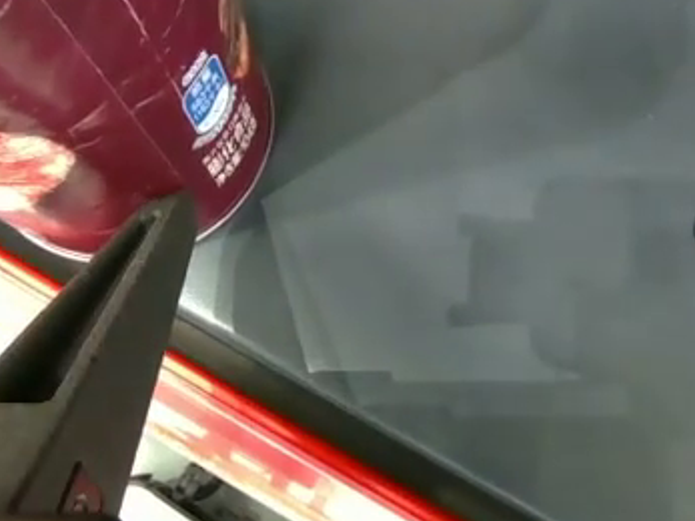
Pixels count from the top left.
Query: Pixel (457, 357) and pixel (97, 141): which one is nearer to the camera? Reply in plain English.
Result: pixel (97, 141)
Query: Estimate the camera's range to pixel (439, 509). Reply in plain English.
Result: 130mm, roughly.
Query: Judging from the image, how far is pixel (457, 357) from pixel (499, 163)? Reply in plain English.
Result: It's about 44mm.
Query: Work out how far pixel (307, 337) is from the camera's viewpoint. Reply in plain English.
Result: The camera is 135mm from pixel (307, 337).
